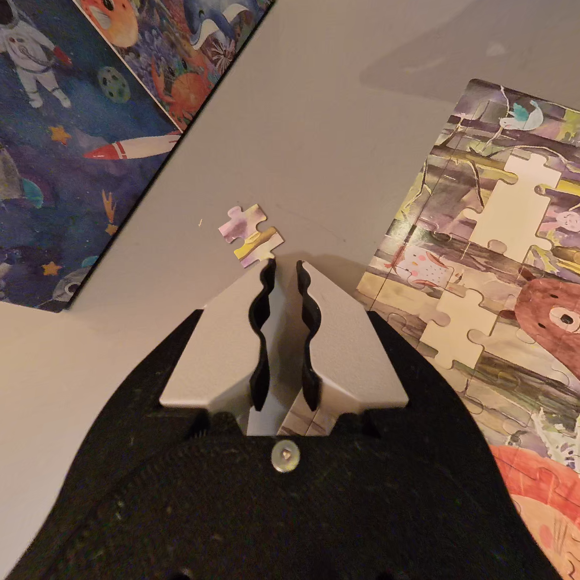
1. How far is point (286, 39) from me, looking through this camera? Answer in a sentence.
In this image, the depth of point (286, 39) is roughly 20 cm.
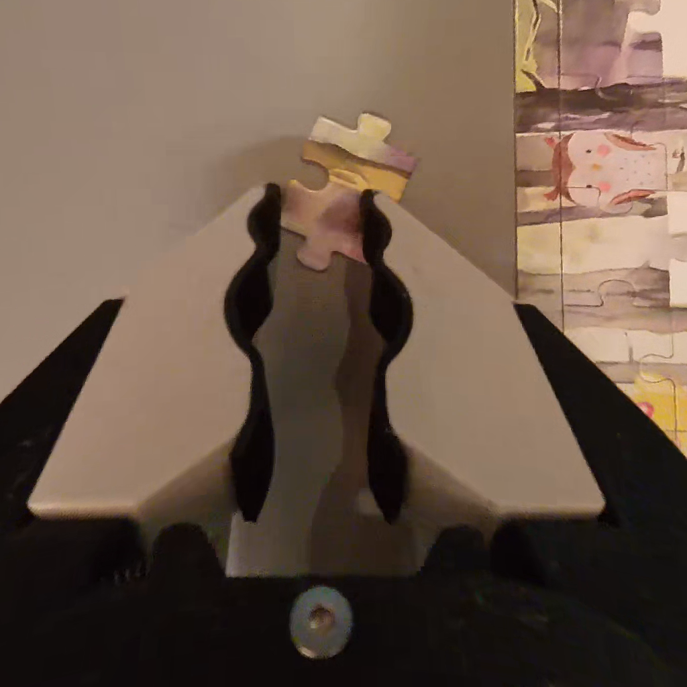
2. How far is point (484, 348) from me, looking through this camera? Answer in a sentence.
In this image, the depth of point (484, 348) is roughly 9 cm.
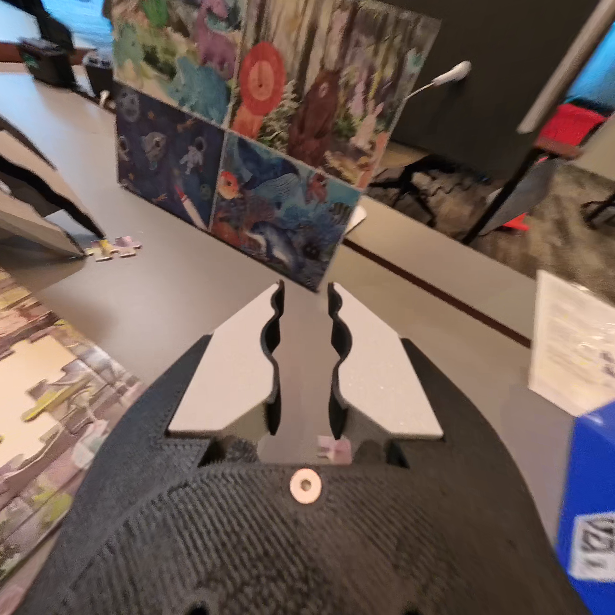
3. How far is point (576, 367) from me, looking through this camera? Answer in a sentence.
In this image, the depth of point (576, 367) is roughly 30 cm.
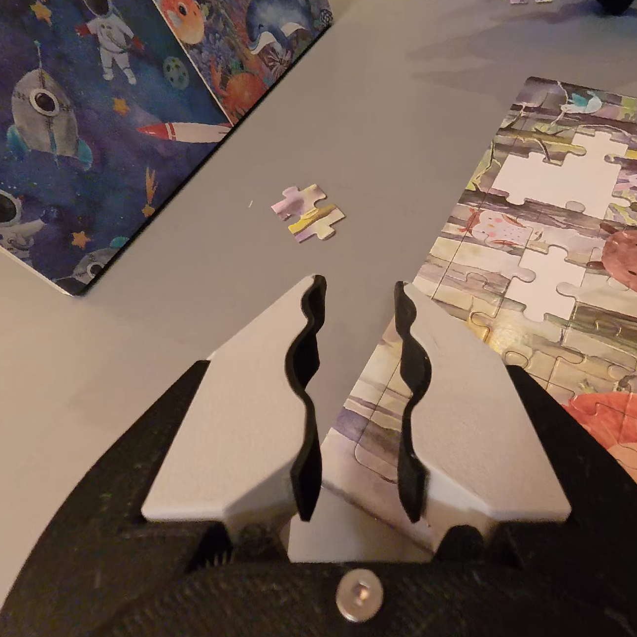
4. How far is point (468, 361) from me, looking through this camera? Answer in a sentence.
In this image, the depth of point (468, 361) is roughly 9 cm.
